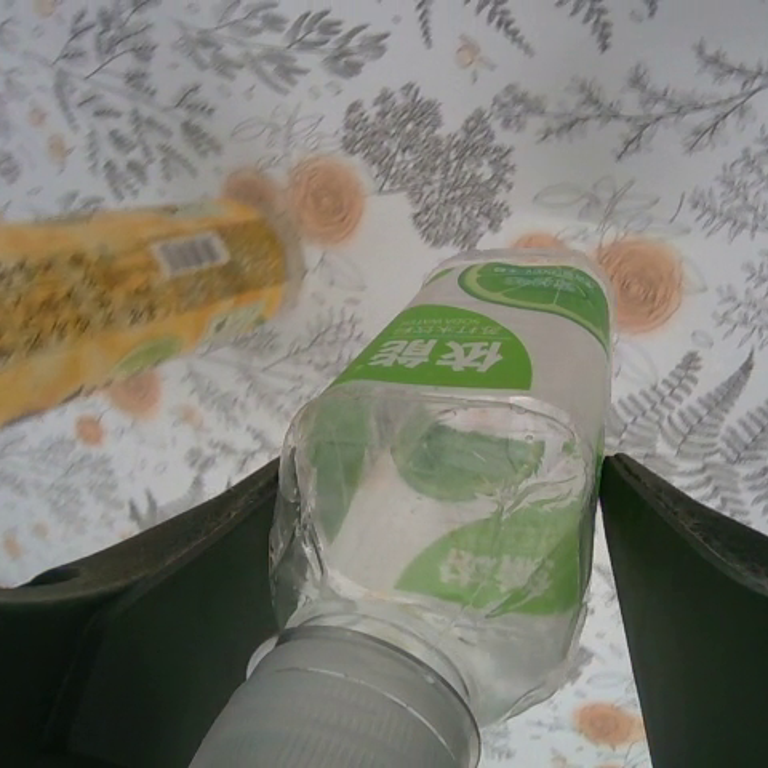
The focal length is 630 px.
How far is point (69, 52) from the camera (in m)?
0.313
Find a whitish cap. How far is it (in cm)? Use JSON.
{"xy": [360, 704], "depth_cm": 8.1}
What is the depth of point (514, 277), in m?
0.163
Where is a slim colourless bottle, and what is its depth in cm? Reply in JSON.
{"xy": [480, 432], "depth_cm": 11.0}
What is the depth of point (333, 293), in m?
0.309
